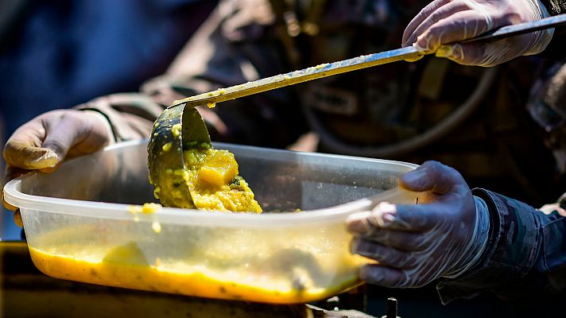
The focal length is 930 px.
How long is the transparent plastic tub at (195, 240), as best you can tell? In centimeters, please.
33.0 cm.
How wide is the latex glove at (423, 231), so I know how far to open the claw? In centimeters, please.
Just about 9.3 cm.
Edge to edge, how wide is the potato chunk at (219, 168)? In centimeters, please.
About 2.8 cm, judging by the image.
Tell me how far into the scene the glove cuff at (474, 241) sits, measured from the camera. In centimeters, please.
That's 84.8 cm.
